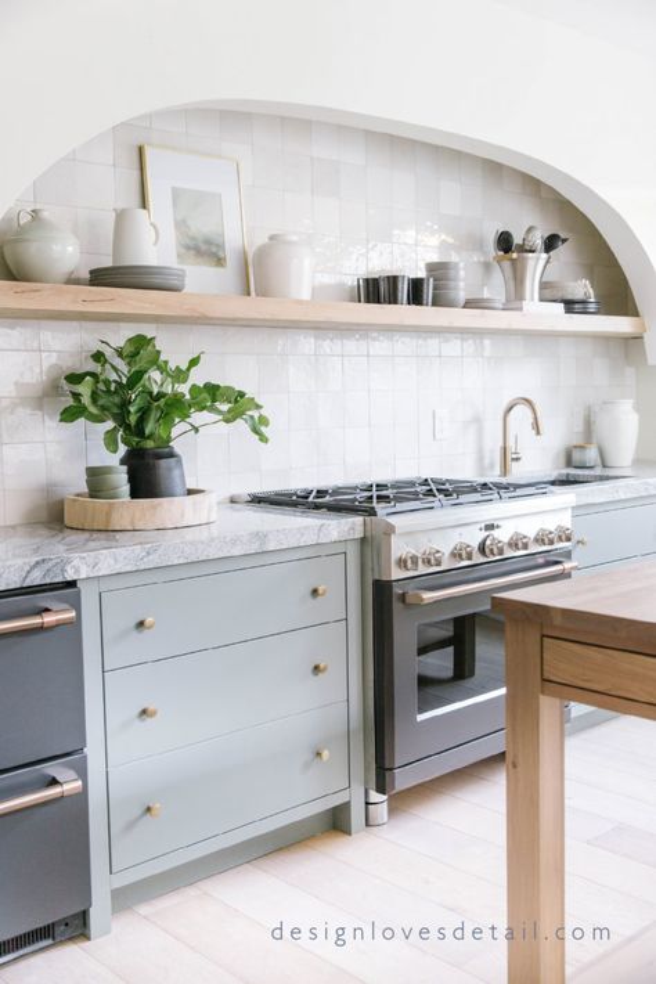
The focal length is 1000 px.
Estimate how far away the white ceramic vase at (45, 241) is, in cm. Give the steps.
Endpoints: (1, 247), (79, 247)
Actual span: about 21.1 cm
Span in the image = 79 - 1 = 78 px
Distance = focal length * actual span / span in the image = 1000 * 21.1 / 78 = 270.5 cm
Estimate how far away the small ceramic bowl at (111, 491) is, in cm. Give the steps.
Endpoints: (88, 493), (129, 491)
Actual span: about 11.2 cm
Span in the image = sqrt((129 - 88)^2 + (493 - 491)^2) = 41 px
Distance = focal length * actual span / span in the image = 1000 * 11.2 / 41 = 273.2 cm
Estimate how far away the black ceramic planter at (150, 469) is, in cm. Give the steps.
Endpoints: (121, 464), (183, 464)
Actual span: about 16.9 cm
Span in the image = 183 - 121 = 62 px
Distance = focal length * actual span / span in the image = 1000 * 16.9 / 62 = 272.6 cm
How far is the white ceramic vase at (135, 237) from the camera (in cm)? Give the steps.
Endpoints: (135, 208), (135, 265)
Actual span: about 16.4 cm
Span in the image = 265 - 208 = 57 px
Distance = focal length * actual span / span in the image = 1000 * 16.4 / 57 = 287.7 cm
